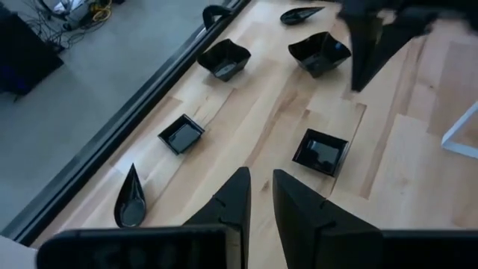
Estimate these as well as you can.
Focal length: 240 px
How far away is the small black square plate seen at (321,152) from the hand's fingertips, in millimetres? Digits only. 266
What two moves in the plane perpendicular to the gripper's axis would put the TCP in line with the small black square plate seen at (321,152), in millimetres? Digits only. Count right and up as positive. [106, -87]
